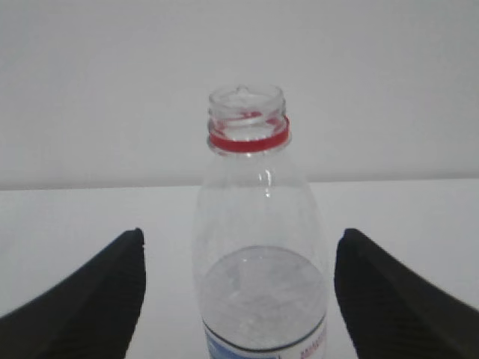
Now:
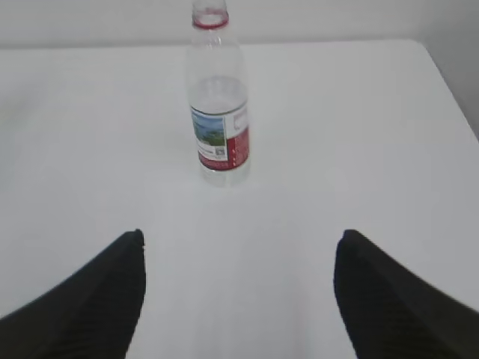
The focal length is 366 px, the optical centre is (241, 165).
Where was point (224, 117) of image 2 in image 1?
[278, 355]
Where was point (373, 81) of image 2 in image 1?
out of view
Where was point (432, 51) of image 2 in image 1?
out of view
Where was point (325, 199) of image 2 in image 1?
out of view
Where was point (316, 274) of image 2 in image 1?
out of view
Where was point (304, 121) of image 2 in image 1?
hidden
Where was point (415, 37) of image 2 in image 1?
out of view
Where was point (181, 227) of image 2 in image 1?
out of view
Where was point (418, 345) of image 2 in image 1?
on the gripper
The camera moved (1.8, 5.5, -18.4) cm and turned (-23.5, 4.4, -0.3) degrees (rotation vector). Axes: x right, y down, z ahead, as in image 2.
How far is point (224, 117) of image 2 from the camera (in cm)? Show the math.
In image 1: (278, 355)
Lens distortion: small
Without the rotation = (278, 355) rotated by (23.5, -4.4, 0.3) degrees = (246, 190)
Parallax in y = 190 − 117 = 73 px
Pixels from centre = 190 − 165 = 25 px
Depth = (focal length × move down − pixels from centre × move ahead) / parallax = (366 × 5.5 − 25 × (-18.4)) / 73 = (2013 − (-460)) / 73 = 2473 / 73 = 33.9 cm
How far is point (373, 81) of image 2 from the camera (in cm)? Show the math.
In image 1: out of view, so can't triangulate
Estimated depth ≈ 55.2 cm
